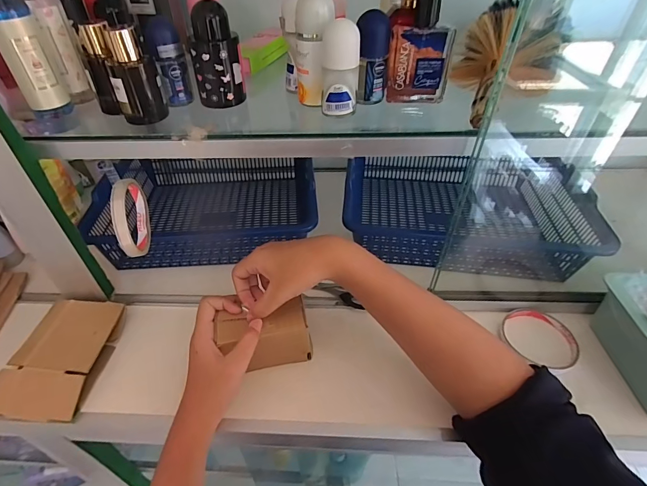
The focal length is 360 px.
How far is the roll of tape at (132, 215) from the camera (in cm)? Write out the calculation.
Opposite edges: (124, 178), (137, 257)
Real span: about 9.3 cm
Apparent span = sqrt((137 - 124)^2 + (257 - 178)^2) = 80 px
Distance = focal length * real span / apparent span = 360 * 9.3 / 80 = 41.9 cm
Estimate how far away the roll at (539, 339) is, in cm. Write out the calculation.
Opposite edges: (508, 313), (575, 364)
Real span: about 10.3 cm
Apparent span = sqrt((575 - 508)^2 + (364 - 313)^2) = 84 px
Distance = focal length * real span / apparent span = 360 * 10.3 / 84 = 44.1 cm
